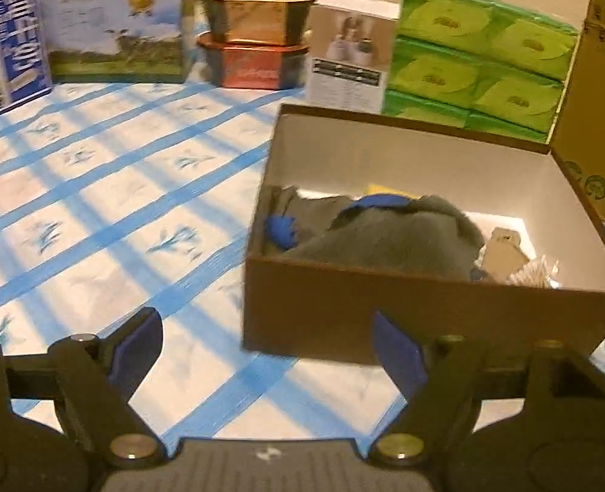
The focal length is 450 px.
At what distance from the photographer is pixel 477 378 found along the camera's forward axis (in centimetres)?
8.6

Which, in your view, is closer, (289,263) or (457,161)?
(289,263)

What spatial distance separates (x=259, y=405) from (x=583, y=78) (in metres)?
0.574

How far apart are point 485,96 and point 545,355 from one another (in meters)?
0.602

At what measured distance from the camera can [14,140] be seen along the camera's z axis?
0.590 m

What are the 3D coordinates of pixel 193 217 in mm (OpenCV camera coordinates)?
(-124, -31, 506)

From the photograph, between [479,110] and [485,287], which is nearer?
[485,287]

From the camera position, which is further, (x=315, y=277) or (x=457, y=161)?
(x=457, y=161)

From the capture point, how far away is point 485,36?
550 millimetres

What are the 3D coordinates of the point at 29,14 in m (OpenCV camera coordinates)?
(-0.466, -0.390, 0.602)

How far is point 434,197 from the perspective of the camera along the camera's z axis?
43.5 centimetres

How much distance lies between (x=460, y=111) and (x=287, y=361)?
454mm

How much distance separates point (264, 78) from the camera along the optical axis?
0.760 meters

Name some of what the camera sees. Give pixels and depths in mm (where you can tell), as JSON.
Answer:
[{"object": "white box", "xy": [352, 53], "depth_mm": 655}, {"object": "brown open box", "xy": [404, 312]}, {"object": "blue-checked sheet", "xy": [38, 214], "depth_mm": 477}, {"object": "milk carton box", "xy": [120, 28], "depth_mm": 687}, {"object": "grey soft cloth", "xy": [392, 233], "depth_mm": 379}]

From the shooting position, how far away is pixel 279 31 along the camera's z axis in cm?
70.3

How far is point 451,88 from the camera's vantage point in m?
0.609

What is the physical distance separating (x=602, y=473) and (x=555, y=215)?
50.4 centimetres

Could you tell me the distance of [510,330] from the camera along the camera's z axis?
1.131 feet
